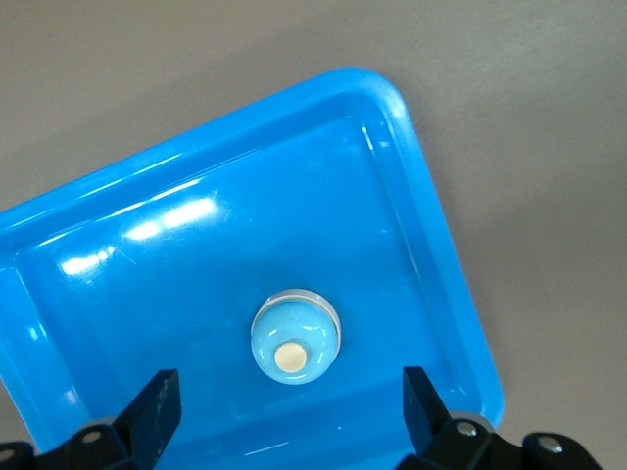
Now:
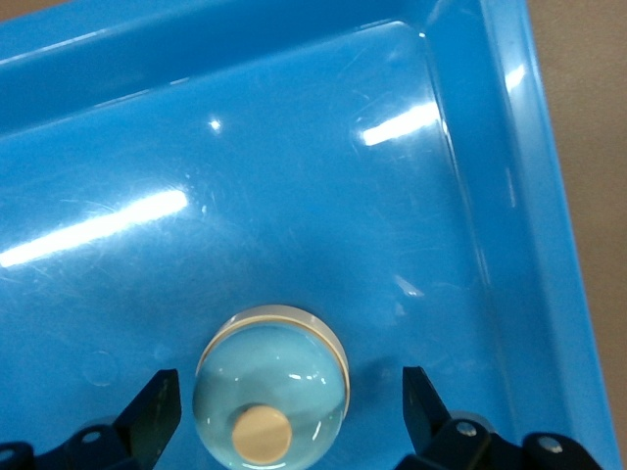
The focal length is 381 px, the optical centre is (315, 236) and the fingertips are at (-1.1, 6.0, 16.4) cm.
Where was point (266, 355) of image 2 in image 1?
[290, 317]
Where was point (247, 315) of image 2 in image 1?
[277, 296]
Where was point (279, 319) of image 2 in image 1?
[296, 297]
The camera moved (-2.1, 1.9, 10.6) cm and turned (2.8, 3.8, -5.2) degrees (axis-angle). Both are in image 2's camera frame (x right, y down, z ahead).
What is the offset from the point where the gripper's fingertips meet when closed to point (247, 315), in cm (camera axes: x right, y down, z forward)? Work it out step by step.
Match in image 1: (277, 296)
Lens distortion: small
With the camera's turn undone = (277, 296) rotated by (-2.8, -3.8, 5.2) degrees = (245, 311)
Shift in y = 311 - 315 = -4 px, too small to triangulate
Depth by eye: about 15.5 cm
Right of the camera = (x - centre x) * depth / focal length = (247 - 315) * 15.5 / 381 = -2.8 cm
Down from the camera = (y - centre y) * depth / focal length = (315 - 236) * 15.5 / 381 = 3.2 cm
From the fingertips = (right, down, depth) - fingertips = (-2.8, 3.2, 15.5) - (-1.1, 6.0, 16.4) = (-1.7, -2.8, -0.9) cm
Would closing now pinch that exact spot? no
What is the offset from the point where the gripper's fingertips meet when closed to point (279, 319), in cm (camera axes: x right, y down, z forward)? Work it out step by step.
Match in image 1: (296, 297)
Lens distortion: small, but the parallax is too slight for a reliable depth
Depth by eye: about 15.0 cm
Right of the camera = (x - centre x) * depth / focal length = (279 - 315) * 15.0 / 381 = -1.4 cm
Down from the camera = (y - centre y) * depth / focal length = (319 - 236) * 15.0 / 381 = 3.3 cm
From the fingertips = (right, down, depth) - fingertips = (-1.4, 3.3, 15.0) - (-1.1, 6.0, 16.4) = (-0.3, -2.7, -1.4) cm
Would closing now pinch that exact spot? no
